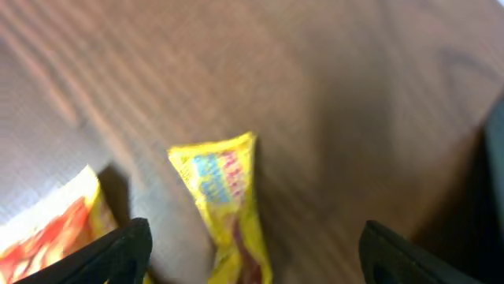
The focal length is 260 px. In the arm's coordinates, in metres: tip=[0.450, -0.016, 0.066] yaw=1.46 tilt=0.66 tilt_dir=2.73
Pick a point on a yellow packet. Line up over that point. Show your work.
Yellow packet: at (224, 198)
Spot straight below the gripper: (232, 218)
Error right in the picture ≈ -0.004 m
Error up in the picture ≈ 0.011 m
Picture right, in the arm's axes = (cos(yaw), sin(yaw)) = (cos(1.46), sin(1.46)) = (0.111, 0.994)
Picture up, in the arm's axes = (-sin(yaw), cos(yaw)) = (-0.994, 0.111)
Move = error right × picture right + error up × picture up = -0.004 × (0.111, 0.994) + 0.011 × (-0.994, 0.111) = (-0.011, -0.003) m
Target = tip + move = (0.450, -0.016) + (-0.011, -0.003) = (0.439, -0.019) m
Distance to move = √((-0.011)² + (-0.003)²) = 0.011 m
Lined up before the move (within 0.02 m)? 0.011 < 0.02, so yes
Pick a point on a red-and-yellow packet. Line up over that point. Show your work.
Red-and-yellow packet: at (47, 229)
Spot straight below the gripper: (232, 218)
Error right in the picture ≈ -0.090 m
Error up in the picture ≈ -0.005 m
Picture right, in the arm's axes = (cos(yaw), sin(yaw)) = (cos(1.46), sin(1.46)) = (0.111, 0.994)
Picture up, in the arm's axes = (-sin(yaw), cos(yaw)) = (-0.994, 0.111)
Move = error right × picture right + error up × picture up = -0.090 × (0.111, 0.994) + (-0.005) × (-0.994, 0.111) = (-0.005, -0.090) m
Target = tip + move = (0.450, -0.016) + (-0.005, -0.090) = (0.445, -0.106) m
Distance to move = √((-0.005)² + (-0.090)²) = 0.090 m
Lined up before the move (within 0.02 m)? 0.090 ≥ 0.02, so no
